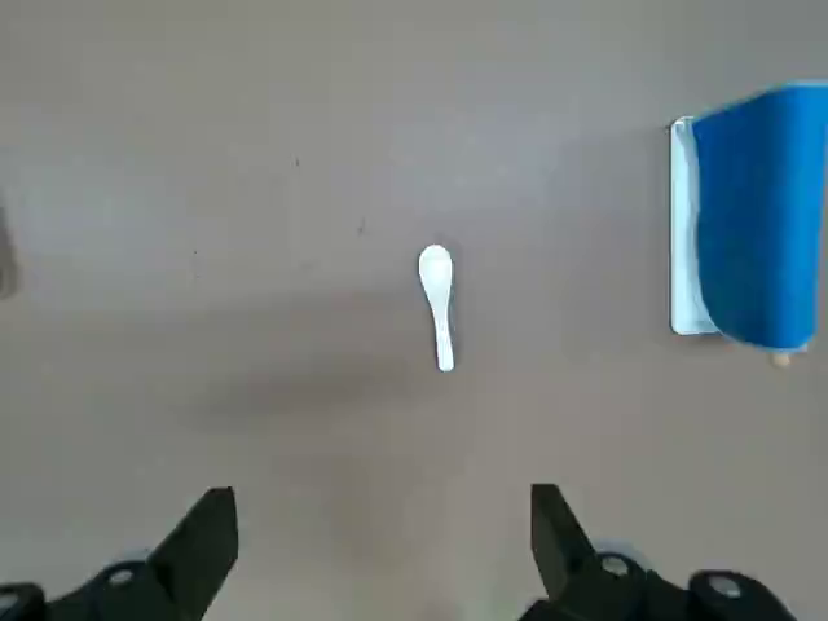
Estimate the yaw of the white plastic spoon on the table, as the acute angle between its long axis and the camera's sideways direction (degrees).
88 degrees
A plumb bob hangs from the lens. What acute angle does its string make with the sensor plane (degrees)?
80 degrees
